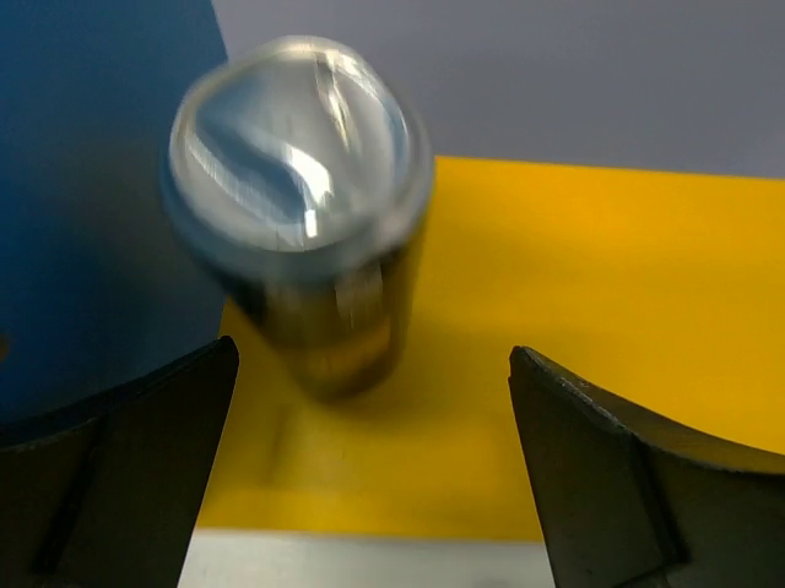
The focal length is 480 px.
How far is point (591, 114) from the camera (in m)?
0.392
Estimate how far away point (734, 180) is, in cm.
27.9
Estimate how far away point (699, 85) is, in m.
0.359
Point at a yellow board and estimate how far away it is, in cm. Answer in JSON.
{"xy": [642, 278], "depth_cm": 25.1}
